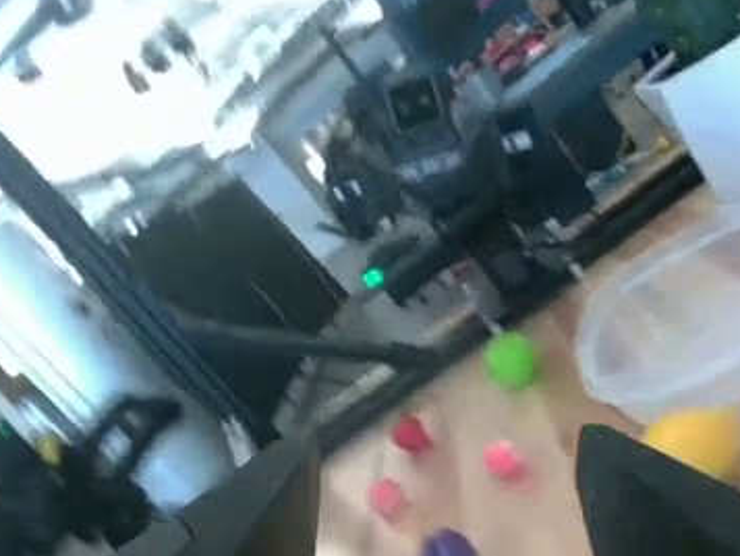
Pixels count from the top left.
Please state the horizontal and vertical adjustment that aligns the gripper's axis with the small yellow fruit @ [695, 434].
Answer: right by 14.5 cm; down by 11.1 cm
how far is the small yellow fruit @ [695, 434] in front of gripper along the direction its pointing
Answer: 20.5 cm
